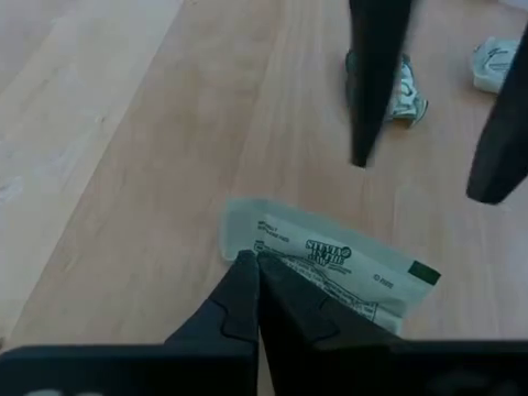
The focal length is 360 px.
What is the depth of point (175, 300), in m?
0.095
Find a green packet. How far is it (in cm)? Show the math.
Location: (378, 282)
Edge pixels: (224, 216), (419, 301)
Apparent size = sqrt((419 - 224)^2 + (301 - 216)^2) = 213 px
Physical size ≈ 6.1 cm
Distance from the camera = focal length * physical size / apparent size = 360 * 6.1 / 213 = 10.3 cm
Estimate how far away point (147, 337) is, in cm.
9.1
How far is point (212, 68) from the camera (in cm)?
13.0
